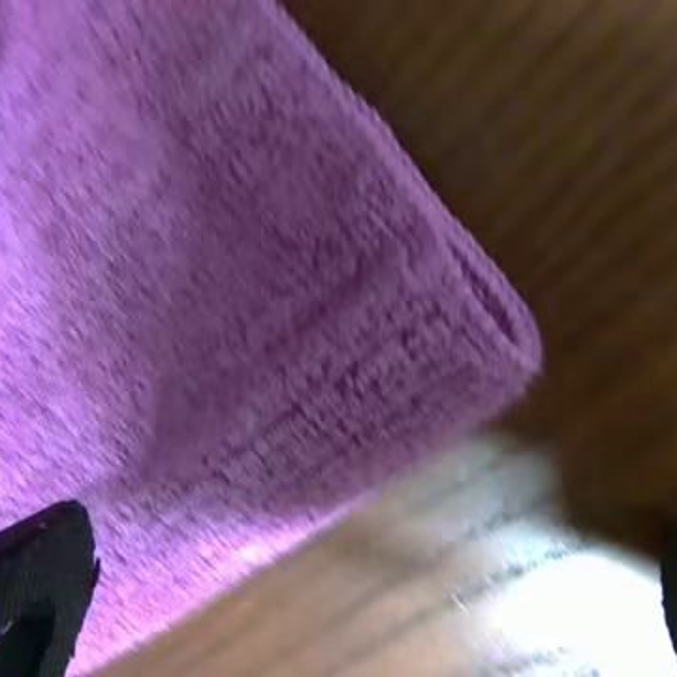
[INFO] sideways and up-down gripper shift to the cloth located at (149, 307): left by 5 centimeters / up by 3 centimeters
[INFO] fingertip plane to the cloth located at (149, 307): 4 centimeters
